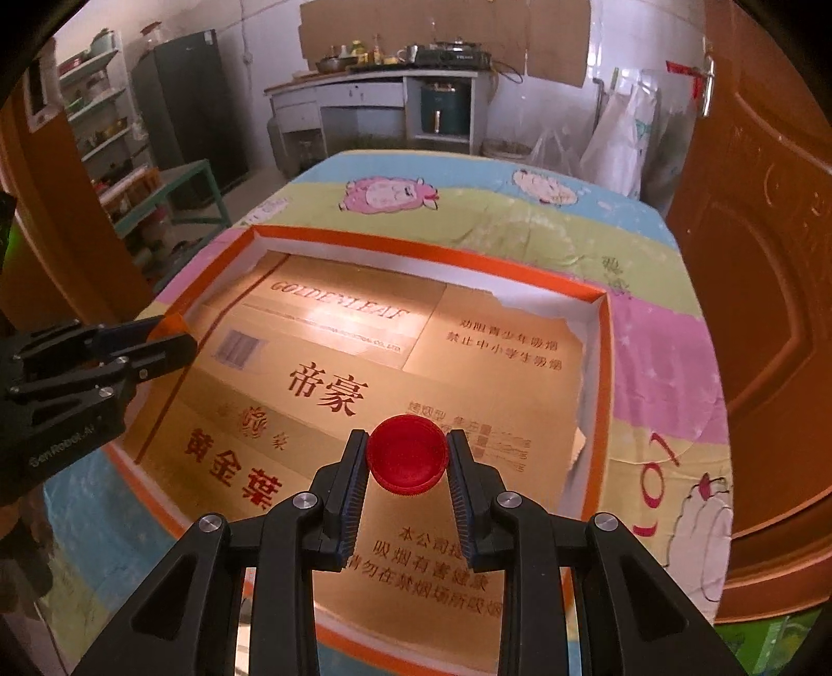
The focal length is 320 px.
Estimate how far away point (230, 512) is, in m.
0.141
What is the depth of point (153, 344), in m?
0.123
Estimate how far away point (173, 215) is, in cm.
182.2
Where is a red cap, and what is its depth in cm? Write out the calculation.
Location: (405, 449)
Edge pixels: (398, 415), (416, 494)
Apparent span = sqrt((416 - 398)^2 + (494 - 415)^2) = 81 px
Physical span: about 3.0 cm
Distance = focal length * physical span / apparent span = 320 * 3.0 / 81 = 11.9 cm
